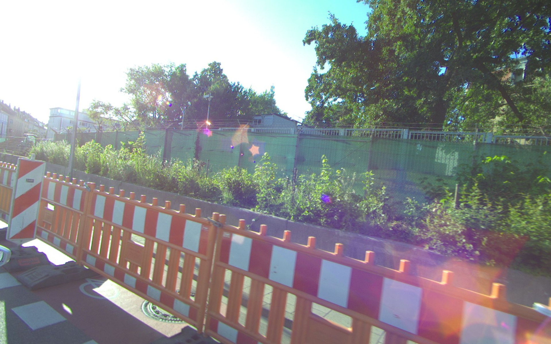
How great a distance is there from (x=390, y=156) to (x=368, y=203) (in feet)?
5.41

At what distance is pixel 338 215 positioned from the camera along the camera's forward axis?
16.5 feet

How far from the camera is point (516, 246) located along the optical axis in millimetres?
3633

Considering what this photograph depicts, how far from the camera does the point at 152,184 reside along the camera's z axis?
8.52 meters

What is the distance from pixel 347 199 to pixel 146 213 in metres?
5.81

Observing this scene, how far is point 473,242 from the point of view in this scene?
3.84 m

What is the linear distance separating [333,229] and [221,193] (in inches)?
130

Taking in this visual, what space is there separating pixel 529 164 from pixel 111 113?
59636mm

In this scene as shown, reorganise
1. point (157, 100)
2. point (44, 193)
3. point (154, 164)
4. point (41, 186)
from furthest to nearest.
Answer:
point (157, 100) > point (154, 164) > point (44, 193) > point (41, 186)

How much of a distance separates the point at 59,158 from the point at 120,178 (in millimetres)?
8134

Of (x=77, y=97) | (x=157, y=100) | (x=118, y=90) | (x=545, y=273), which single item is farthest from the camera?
(x=157, y=100)

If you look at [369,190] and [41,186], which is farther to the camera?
[369,190]

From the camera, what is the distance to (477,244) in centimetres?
374

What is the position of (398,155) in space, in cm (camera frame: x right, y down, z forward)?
(320, -61, 743)

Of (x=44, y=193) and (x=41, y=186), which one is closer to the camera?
(x=41, y=186)

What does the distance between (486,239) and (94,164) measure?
1300 centimetres

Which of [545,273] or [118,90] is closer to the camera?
[545,273]

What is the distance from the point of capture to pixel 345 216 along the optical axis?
517 cm

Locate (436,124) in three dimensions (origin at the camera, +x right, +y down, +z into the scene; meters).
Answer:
(3.80, -1.26, 6.72)

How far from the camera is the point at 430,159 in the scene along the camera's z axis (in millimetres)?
6991

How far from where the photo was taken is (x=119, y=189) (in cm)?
927

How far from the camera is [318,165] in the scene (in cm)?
875

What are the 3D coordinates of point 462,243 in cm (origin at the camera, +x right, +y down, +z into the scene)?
(252, 84, 385)
